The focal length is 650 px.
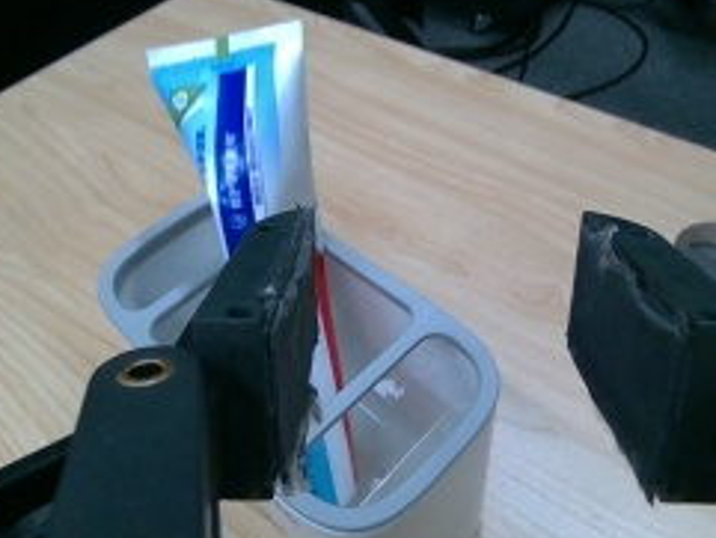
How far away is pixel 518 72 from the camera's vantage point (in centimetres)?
158.9

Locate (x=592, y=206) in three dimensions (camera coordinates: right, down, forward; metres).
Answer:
(0.145, -0.039, 0.389)

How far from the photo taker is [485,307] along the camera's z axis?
1.155 feet

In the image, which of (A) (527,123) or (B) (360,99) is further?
(B) (360,99)

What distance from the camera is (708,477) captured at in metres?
0.076

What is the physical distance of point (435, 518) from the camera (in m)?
0.208

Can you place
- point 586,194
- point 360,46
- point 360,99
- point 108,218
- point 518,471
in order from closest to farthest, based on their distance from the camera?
point 518,471, point 586,194, point 108,218, point 360,99, point 360,46

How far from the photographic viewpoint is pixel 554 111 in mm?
454

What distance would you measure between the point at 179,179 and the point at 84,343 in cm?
13.5

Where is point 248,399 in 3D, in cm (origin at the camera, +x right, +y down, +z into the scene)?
(-1.3, 1.5, 7.6)

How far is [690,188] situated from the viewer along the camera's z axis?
38.8cm

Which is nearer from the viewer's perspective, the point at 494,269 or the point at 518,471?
the point at 518,471

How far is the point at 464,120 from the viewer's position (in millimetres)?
457

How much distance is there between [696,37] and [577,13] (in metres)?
0.319

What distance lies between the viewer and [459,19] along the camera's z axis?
60.26 inches

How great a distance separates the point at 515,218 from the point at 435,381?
0.192 metres

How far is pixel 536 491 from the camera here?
0.286m

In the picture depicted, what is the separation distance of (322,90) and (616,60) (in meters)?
1.327

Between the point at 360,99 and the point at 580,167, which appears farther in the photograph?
the point at 360,99

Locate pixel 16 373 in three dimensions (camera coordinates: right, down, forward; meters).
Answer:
(-0.187, 0.057, 0.367)

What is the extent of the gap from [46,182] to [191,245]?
10.28 inches

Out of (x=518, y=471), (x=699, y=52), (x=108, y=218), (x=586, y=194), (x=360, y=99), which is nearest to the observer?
(x=518, y=471)

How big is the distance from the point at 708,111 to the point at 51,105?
4.555 ft
